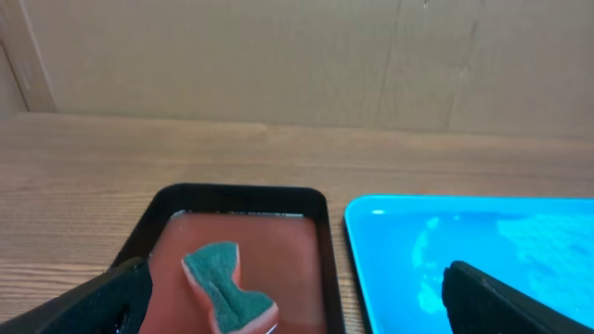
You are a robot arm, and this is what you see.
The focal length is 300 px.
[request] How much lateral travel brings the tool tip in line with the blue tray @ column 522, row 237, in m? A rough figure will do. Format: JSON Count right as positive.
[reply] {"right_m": 0.27}
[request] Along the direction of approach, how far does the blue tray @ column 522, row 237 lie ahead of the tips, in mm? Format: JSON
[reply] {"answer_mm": 210}
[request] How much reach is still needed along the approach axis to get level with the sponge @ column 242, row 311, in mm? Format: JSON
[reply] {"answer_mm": 85}
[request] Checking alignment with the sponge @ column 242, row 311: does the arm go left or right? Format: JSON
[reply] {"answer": "left"}
